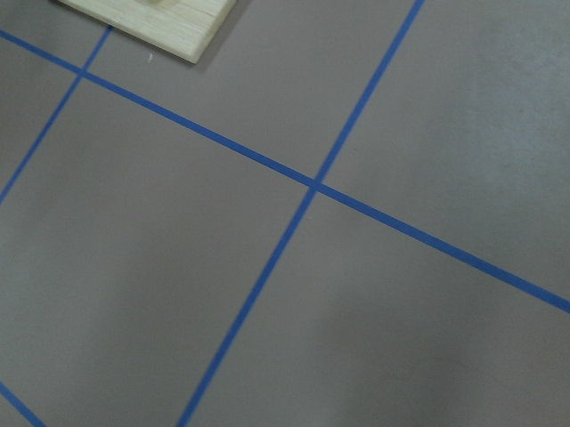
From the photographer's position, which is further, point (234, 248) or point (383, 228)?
point (234, 248)

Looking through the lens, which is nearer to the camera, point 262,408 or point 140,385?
point 262,408

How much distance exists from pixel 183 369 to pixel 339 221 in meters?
0.234

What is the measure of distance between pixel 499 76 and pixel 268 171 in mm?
270

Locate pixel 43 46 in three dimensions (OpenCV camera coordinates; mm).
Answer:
(-372, -254, 629)

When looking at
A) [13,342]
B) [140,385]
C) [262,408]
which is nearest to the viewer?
[262,408]

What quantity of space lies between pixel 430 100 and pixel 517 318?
0.785 ft

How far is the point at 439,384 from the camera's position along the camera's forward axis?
381 mm

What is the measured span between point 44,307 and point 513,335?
525mm

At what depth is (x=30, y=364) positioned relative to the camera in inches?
19.53

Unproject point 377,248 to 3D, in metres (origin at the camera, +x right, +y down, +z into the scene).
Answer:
(0.094, 0.038, 0.427)

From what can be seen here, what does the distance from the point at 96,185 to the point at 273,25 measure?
0.310m

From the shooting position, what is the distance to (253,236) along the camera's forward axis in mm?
465

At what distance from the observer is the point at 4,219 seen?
564 millimetres

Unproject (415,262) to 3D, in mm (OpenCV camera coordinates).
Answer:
(130, 51, 414)

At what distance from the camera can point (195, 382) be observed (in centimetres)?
44.0

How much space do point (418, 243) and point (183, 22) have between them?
1.363 ft

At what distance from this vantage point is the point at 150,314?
18.60 inches

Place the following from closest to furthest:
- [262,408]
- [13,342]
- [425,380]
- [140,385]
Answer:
[425,380] < [262,408] < [140,385] < [13,342]

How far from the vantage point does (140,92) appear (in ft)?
1.832

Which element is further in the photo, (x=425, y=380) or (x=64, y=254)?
(x=64, y=254)

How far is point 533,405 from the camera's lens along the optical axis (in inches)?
14.13

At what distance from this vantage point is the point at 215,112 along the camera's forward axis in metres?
0.519
